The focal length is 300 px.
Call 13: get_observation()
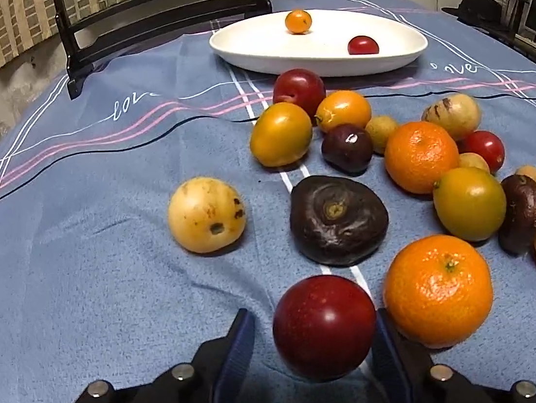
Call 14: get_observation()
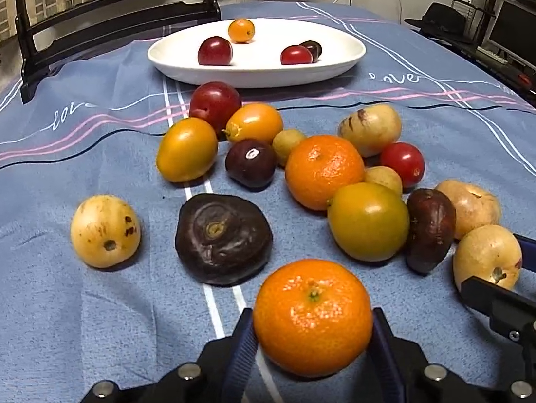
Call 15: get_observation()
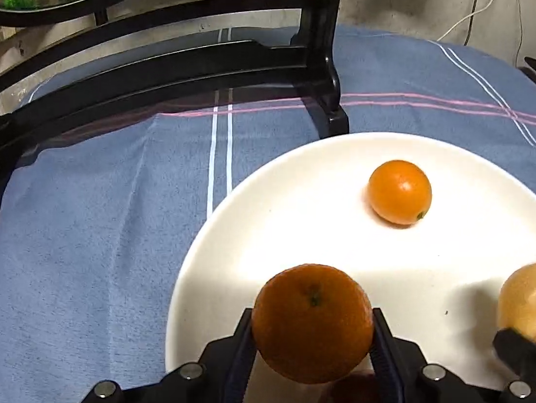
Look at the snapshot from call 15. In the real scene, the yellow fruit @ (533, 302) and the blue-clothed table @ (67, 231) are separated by 10.5 inches, point to point.
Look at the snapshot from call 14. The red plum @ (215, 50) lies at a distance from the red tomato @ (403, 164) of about 8.7 inches.
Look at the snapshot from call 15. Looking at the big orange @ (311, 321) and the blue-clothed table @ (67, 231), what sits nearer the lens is the big orange.
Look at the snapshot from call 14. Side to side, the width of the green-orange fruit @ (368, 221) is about 1.5 inches.
